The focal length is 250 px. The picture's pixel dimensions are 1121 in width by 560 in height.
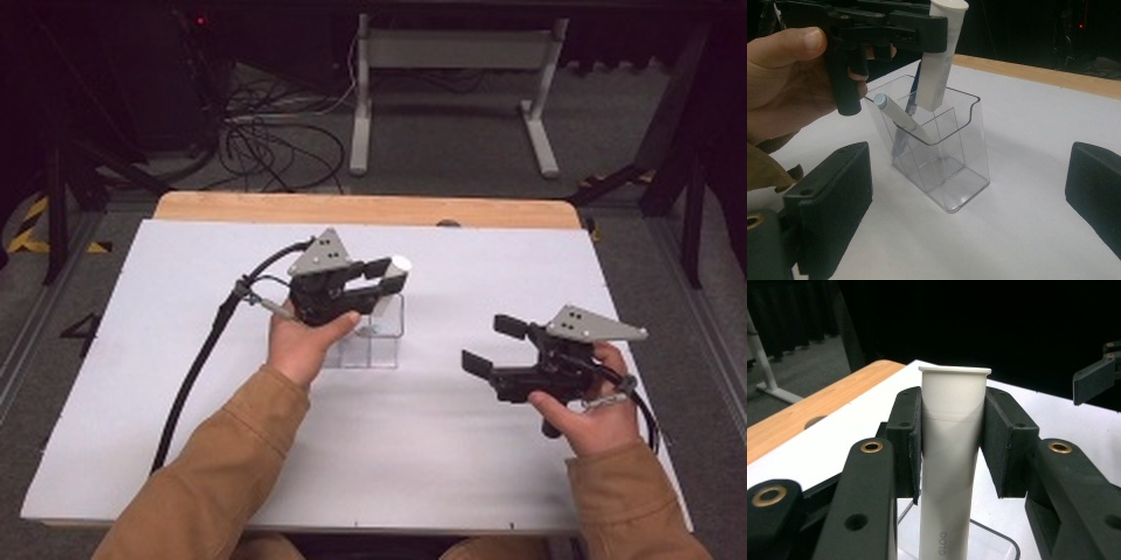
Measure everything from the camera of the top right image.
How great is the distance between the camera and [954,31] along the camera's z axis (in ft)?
0.579

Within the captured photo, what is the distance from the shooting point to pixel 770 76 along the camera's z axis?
206mm

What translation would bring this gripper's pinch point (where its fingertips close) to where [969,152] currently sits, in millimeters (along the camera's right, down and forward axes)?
(20, 5, 118)

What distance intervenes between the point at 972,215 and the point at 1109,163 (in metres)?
0.188

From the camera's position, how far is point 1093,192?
7.6cm

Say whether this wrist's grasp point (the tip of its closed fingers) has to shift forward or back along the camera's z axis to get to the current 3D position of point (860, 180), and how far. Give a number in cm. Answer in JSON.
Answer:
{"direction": "back", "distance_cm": 3.5}

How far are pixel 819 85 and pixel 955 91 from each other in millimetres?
130

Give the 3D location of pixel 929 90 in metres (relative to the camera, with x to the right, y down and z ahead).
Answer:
(-0.003, -0.041, 0.209)

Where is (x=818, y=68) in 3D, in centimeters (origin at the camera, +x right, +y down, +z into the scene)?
(-10.6, -6.6, 23.7)

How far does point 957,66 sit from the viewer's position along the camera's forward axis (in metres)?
0.586

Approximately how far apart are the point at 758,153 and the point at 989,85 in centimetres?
37.1

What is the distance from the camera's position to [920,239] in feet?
0.772

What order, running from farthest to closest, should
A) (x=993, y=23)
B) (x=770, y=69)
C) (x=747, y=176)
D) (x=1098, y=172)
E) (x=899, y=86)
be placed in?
1. (x=993, y=23)
2. (x=899, y=86)
3. (x=747, y=176)
4. (x=770, y=69)
5. (x=1098, y=172)

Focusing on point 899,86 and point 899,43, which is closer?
point 899,43

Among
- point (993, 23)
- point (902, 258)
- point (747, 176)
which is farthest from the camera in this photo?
point (993, 23)

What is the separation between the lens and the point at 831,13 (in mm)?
174

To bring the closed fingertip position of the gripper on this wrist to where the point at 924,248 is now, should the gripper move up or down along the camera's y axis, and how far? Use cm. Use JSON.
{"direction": "down", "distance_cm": 9.0}

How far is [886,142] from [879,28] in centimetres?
15.4

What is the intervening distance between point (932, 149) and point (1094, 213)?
0.452 feet

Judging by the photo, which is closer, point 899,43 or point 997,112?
point 899,43

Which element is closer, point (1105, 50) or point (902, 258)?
point (902, 258)

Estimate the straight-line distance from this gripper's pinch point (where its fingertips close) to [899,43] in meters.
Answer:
0.106

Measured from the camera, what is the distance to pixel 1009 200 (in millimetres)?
250

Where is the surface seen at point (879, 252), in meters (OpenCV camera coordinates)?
(-0.050, 0.103, 0.234)

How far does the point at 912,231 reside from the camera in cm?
24.5

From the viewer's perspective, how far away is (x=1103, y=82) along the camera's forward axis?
0.432 meters
